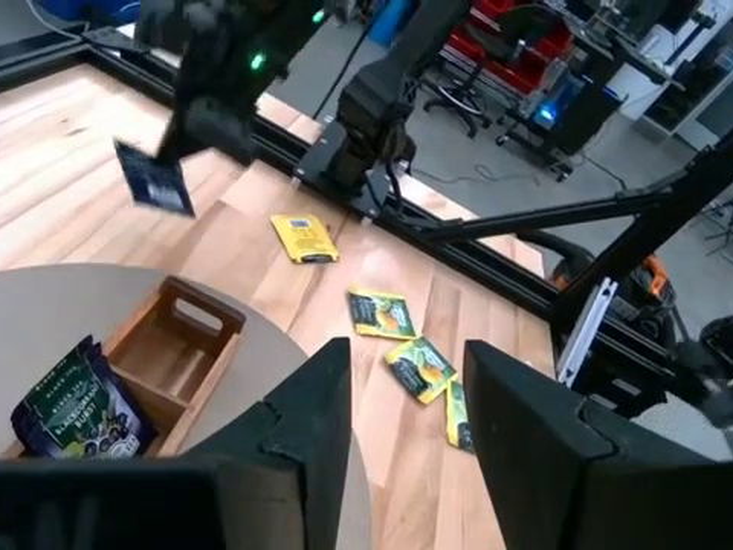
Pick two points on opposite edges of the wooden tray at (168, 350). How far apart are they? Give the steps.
Real size ≈ 7.8 cm
Opposite edges: (111, 336), (209, 393)
Size in pixels = √((209 − 111)² + (393 − 336)²) = 113 px
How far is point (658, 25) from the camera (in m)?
3.64
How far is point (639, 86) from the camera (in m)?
3.83
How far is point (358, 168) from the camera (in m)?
0.65
